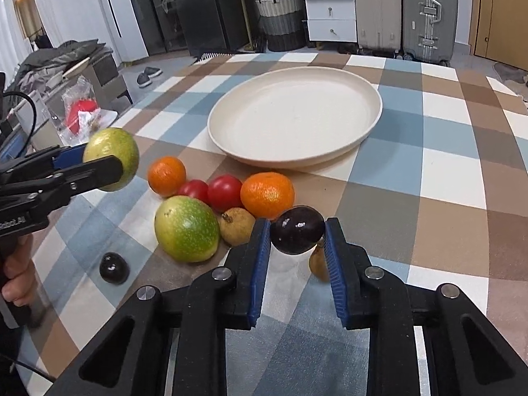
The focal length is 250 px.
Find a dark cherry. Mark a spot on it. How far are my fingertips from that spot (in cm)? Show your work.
Where the fingertips would meet: at (297, 234), depth ≈ 12.9 cm
Dark cherry: at (299, 230), depth ≈ 11.5 cm
Ahead = object depth - fingertip depth = 11.5 - 12.9 = -1.4 cm
Right of the fingertips ≈ 0.0 cm
Down from the fingertips ≈ -0.6 cm
Total distance = √(ahead² + right² + down²) = √((-1.4)² + 0.0² + (-0.6)²) = 1.5 cm
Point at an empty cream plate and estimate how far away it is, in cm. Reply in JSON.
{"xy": [296, 114], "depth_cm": 30.2}
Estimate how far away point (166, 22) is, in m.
2.149
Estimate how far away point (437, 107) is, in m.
0.287
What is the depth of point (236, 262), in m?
0.086
